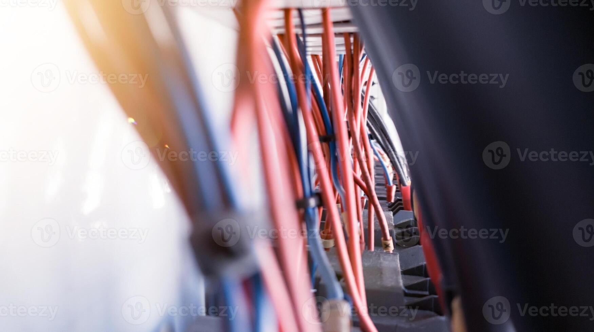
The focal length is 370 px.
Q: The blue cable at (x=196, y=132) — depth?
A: 12.5 cm
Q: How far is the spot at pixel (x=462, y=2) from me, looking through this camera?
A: 11.8 cm
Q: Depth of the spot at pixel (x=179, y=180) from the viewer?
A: 12.8 cm
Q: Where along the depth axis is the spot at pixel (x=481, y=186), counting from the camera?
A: 12.3 cm
